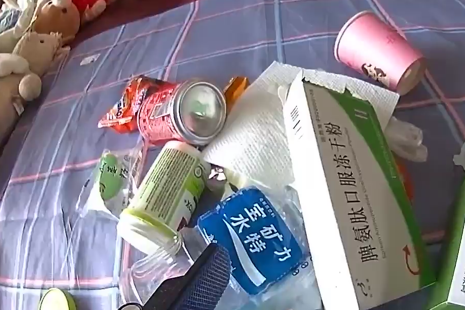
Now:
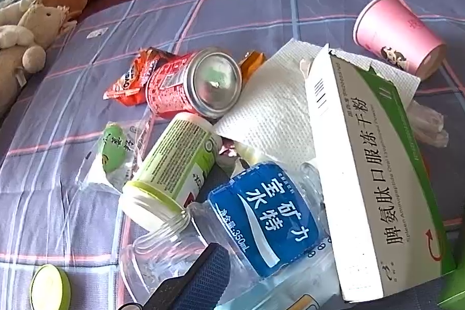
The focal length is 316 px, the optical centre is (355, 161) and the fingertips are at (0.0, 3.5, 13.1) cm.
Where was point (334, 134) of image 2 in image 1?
[308, 160]
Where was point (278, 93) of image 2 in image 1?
[260, 119]
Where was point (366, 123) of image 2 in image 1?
[340, 147]
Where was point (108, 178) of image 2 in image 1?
[106, 205]
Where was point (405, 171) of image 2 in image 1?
[381, 190]
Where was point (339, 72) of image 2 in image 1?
[312, 99]
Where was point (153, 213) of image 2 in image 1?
[149, 238]
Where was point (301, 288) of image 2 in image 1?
[285, 304]
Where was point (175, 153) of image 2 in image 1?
[167, 181]
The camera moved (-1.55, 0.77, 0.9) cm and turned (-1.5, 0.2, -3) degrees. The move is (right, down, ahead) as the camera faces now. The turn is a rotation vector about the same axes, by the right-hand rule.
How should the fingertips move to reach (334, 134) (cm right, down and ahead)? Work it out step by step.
In image 1: (308, 160)
Lens distortion: small
With the camera's turn undone = (308, 160) rotated by (1.5, -0.2, 3) degrees = (307, 149)
Parallax in x = 307 − 334 = -27 px
Pixels from centre = 307 − 355 = -48 px
Depth = (focal length × move right − pixels from centre × move ahead) / parallax = (316 × (-1.55) − (-48) × 0.9) / (-27) = (-489.8 − (-43.2)) / (-27) = -446.6 / (-27) = 16.5 cm
Right of the camera = (x − centre x) × depth / focal length = (334 − 355) × 16.5 / 316 = -1.1 cm
Down from the camera = (y − centre y) × depth / focal length = (134 − 161) × 16.5 / 316 = -1.4 cm
Offset = (right, down, depth) − fingertips = (-1.1, -1.4, 16.5) − (0.0, 3.5, 13.1) = (-1.1, -4.9, 3.4) cm
Is that point where the fingertips would close? no
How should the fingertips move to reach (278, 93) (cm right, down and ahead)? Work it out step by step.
In image 1: (260, 119)
Lens distortion: small
With the camera's turn undone = (260, 119) rotated by (1.5, -0.2, 3) degrees = (261, 106)
Parallax in x = 261 − 278 = -17 px
Pixels from centre = 261 − 355 = -94 px
Depth = (focal length × move right − pixels from centre × move ahead) / parallax = (316 × (-1.55) − (-94) × 0.9) / (-17) = (-489.8 − (-84.6)) / (-17) = -405.2 / (-17) = 23.8 cm
Right of the camera ≈ -6.0 cm
Down from the camera ≈ -5.3 cm
Offset = (right, down, depth) − fingertips = (-6.0, -5.3, 23.8) − (0.0, 3.5, 13.1) = (-6.0, -8.8, 10.7) cm
Is that point where the fingertips would close? no
